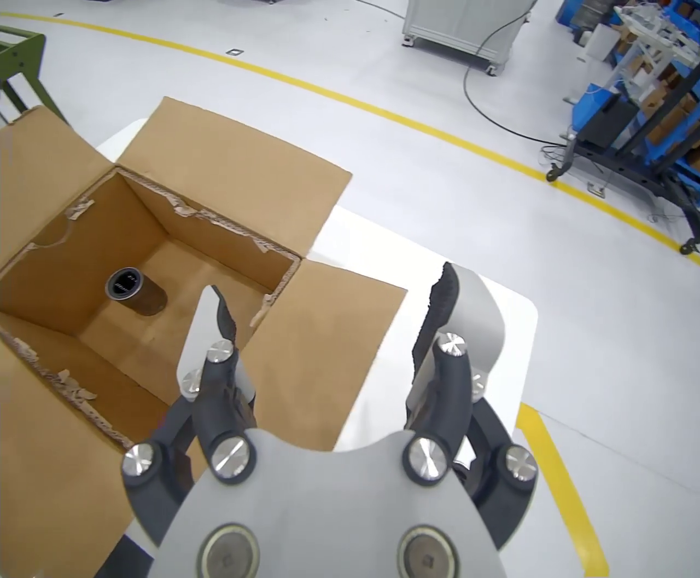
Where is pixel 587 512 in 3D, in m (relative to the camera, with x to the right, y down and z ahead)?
(0.848, 0.803, 0.758)

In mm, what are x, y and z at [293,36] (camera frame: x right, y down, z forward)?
(-385, -2040, 2117)

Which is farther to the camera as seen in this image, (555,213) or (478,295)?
(555,213)

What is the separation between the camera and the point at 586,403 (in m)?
0.929

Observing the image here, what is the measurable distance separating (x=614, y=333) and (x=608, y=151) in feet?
3.927

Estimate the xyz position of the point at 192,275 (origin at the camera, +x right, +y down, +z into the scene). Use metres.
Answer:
(-0.249, -0.003, 0.438)

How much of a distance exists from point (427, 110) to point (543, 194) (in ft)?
3.086

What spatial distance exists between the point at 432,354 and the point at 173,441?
0.274 ft

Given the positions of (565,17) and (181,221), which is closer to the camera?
(181,221)

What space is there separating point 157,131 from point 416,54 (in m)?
2.655

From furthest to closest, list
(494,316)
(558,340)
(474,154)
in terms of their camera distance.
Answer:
1. (474,154)
2. (558,340)
3. (494,316)

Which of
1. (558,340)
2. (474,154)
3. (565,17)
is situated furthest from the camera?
(565,17)

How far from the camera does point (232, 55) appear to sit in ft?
6.259

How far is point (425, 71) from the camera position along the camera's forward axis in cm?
201.3

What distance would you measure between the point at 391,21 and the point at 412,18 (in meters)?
0.713

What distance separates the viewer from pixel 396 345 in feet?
1.371

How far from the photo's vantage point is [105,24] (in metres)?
2.090

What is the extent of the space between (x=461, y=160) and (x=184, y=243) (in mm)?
1621

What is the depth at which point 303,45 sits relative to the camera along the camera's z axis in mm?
2049

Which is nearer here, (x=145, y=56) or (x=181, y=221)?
(x=181, y=221)

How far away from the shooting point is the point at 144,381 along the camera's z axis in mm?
362

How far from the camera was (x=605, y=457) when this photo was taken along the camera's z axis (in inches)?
33.05

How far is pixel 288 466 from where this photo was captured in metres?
0.056
